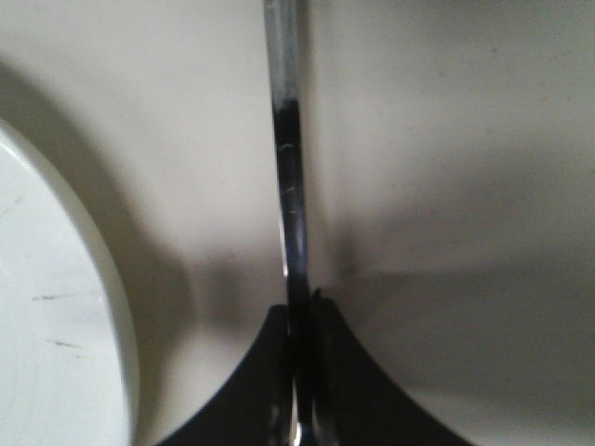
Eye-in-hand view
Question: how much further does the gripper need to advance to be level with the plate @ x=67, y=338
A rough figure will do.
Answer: The plate @ x=67, y=338 lies ahead of the gripper tips, along the gripper axis, by 0.02 m.

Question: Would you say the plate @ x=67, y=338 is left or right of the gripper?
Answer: Aligning the TCP with the plate @ x=67, y=338 requires a shift to the left.

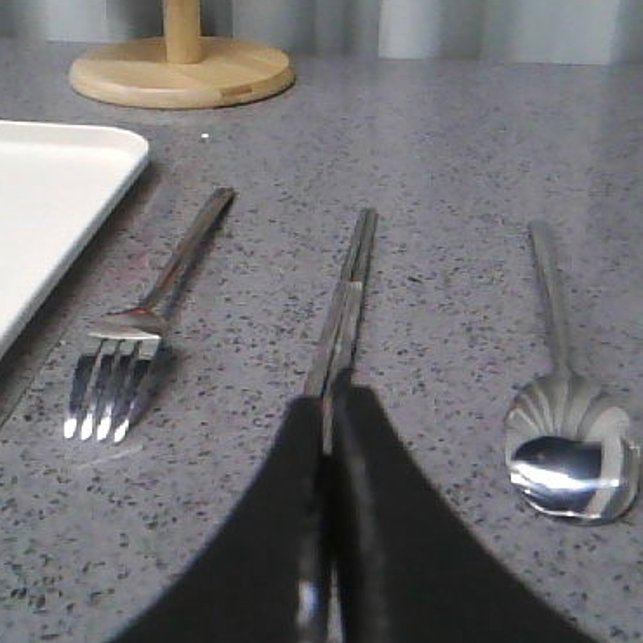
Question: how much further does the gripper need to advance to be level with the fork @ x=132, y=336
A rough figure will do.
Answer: The fork @ x=132, y=336 lies ahead of the gripper tips, along the gripper axis, by 0.15 m.

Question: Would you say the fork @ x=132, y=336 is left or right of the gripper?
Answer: Aligning the TCP with the fork @ x=132, y=336 requires a shift to the left.

